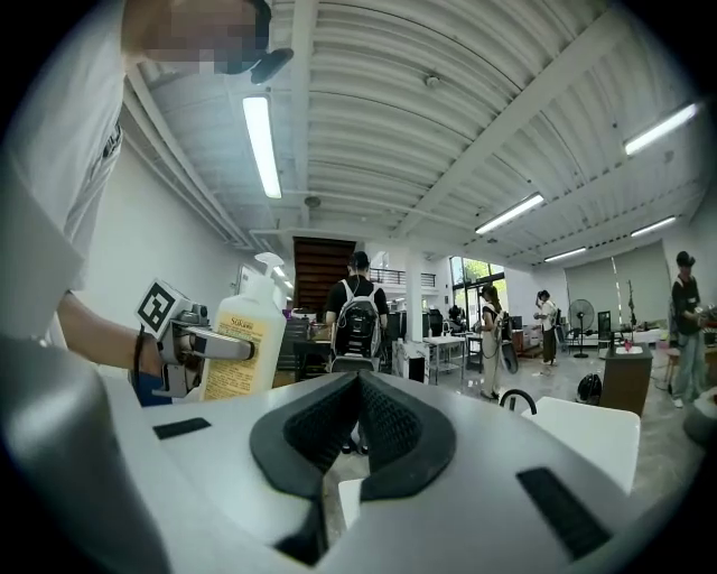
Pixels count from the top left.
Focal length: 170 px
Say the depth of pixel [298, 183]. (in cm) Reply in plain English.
From the viewpoint of this photo, pixel [298, 183] is 179 cm away.
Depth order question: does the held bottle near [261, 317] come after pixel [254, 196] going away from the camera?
nope
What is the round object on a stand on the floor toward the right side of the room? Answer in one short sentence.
It is a standing electric fan.
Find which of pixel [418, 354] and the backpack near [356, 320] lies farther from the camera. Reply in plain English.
From the camera's viewpoint, the farther of pixel [418, 354] and the backpack near [356, 320] is pixel [418, 354].
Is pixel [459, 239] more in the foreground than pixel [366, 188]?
nope
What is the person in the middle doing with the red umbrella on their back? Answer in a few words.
It's a backpack, not an umbrella.
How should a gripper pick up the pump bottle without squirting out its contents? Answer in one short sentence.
Grip it firmly around the body and avoid pressing down on the pump.
